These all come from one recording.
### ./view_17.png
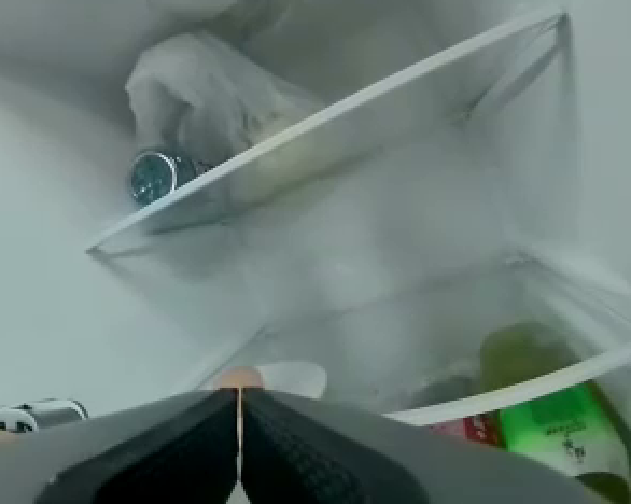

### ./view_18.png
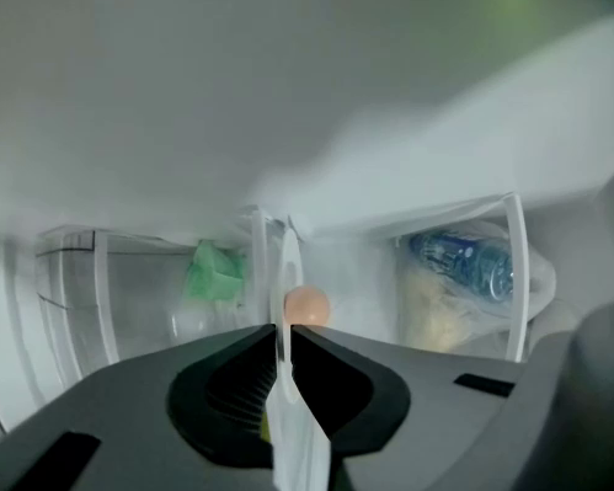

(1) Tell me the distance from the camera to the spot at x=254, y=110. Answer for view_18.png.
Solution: The range from the camera to the spot at x=254, y=110 is 6.1 cm.
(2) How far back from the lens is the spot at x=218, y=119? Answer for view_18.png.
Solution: The depth of the spot at x=218, y=119 is 6.2 cm.
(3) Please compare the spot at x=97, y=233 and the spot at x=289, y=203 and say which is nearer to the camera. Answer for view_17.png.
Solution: Of the spot at x=97, y=233 and the spot at x=289, y=203, the shallower in depth is the spot at x=97, y=233.
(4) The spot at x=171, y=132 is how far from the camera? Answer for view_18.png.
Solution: The spot at x=171, y=132 appears at a camera distance of 6.3 cm.
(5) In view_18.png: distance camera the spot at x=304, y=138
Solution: From where the picture was taken, the spot at x=304, y=138 is about 8.1 cm away.
